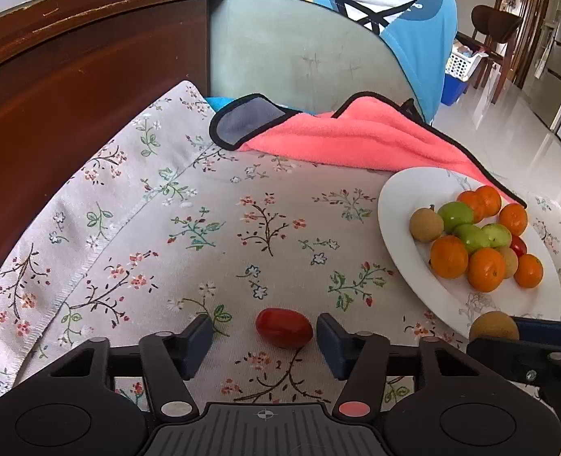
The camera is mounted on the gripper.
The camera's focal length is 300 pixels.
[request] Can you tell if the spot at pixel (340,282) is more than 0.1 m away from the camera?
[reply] yes
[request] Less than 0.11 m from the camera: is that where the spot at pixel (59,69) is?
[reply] no
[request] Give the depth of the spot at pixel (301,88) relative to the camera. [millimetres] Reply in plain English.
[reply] The distance between the lens and the spot at pixel (301,88) is 377 mm.
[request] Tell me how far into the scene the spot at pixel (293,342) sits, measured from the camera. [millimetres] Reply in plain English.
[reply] The spot at pixel (293,342) is at a depth of 153 mm.
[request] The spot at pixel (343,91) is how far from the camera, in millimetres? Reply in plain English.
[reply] Along the camera's viewing axis, the spot at pixel (343,91) is 362 mm out.
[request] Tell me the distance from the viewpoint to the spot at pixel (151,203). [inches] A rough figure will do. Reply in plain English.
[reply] The distance between the lens and the spot at pixel (151,203) is 9 in.
